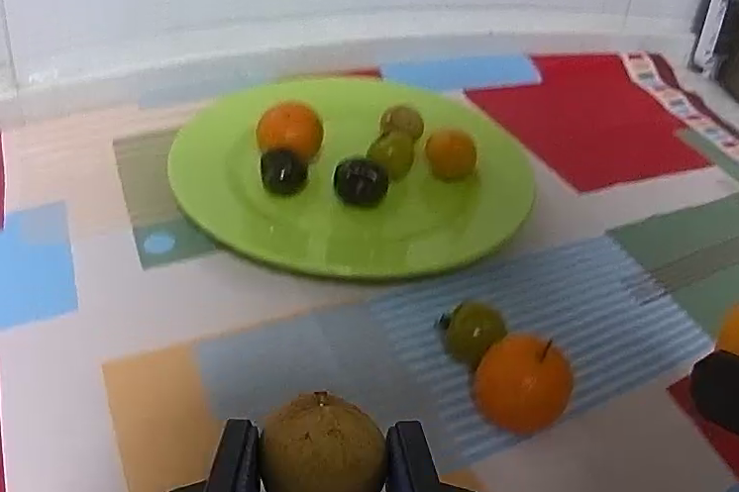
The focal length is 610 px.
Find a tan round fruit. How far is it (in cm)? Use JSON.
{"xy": [320, 441], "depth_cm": 11.0}
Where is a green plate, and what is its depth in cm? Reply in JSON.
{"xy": [430, 226], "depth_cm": 33.4}
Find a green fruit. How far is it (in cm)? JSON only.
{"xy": [475, 324], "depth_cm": 25.8}
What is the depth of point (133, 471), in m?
0.22
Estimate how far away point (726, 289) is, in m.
0.32
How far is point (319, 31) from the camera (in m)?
0.45
